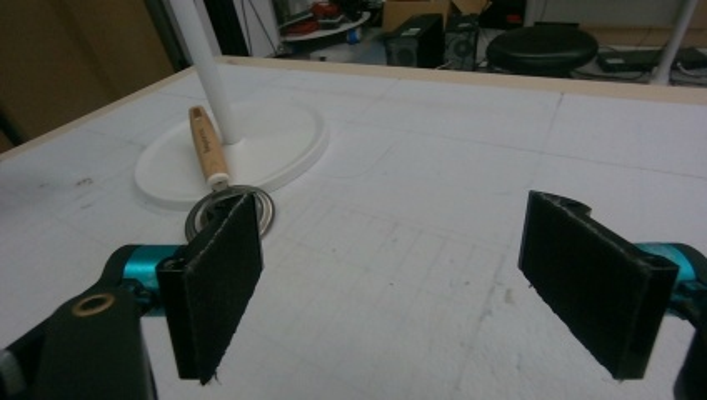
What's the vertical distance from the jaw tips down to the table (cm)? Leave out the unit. 11
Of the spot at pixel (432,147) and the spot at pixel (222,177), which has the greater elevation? spot at pixel (222,177)
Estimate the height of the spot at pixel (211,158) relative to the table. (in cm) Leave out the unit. 3
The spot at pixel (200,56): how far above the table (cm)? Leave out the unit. 10
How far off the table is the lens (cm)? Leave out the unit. 19
